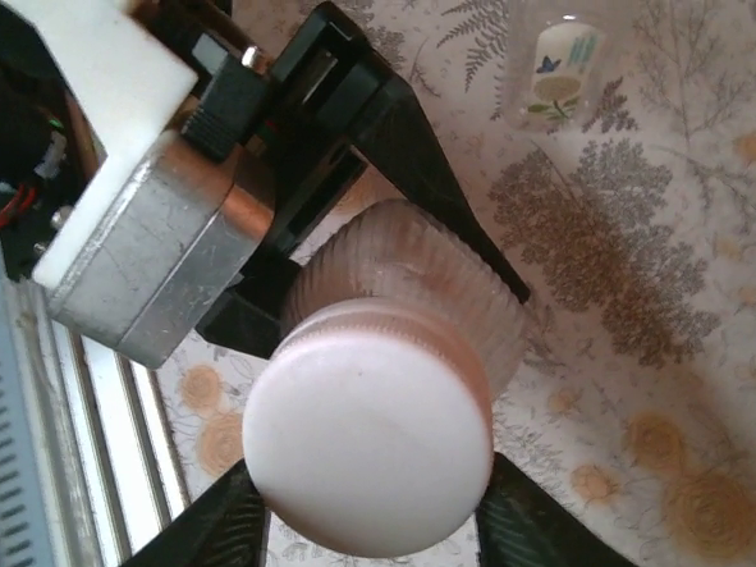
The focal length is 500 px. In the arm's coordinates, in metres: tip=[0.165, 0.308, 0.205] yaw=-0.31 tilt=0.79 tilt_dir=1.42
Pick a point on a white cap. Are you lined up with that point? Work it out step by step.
White cap: pixel (363, 442)
Going straight down, the gripper lands at: (369, 478)
Gap right in the picture ~ 0.001 m
Gap up in the picture ~ 0.006 m
Picture right, in the arm's axes = (cos(yaw), sin(yaw)) = (cos(-0.31), sin(-0.31)) = (0.952, -0.305)
Picture up, in the arm's axes = (-sin(yaw), cos(yaw)) = (0.305, 0.952)
Move = gap right * picture right + gap up * picture up = 0.001 * (0.952, -0.305) + 0.006 * (0.305, 0.952) = (0.003, 0.005) m
Target = tip + move = (0.165, 0.308) + (0.003, 0.005) = (0.168, 0.313) m
Distance to move = sqrt(0.003**2 + 0.005**2) = 0.006 m
Lined up (within 0.02 m)? 0.006 < 0.02, so yes
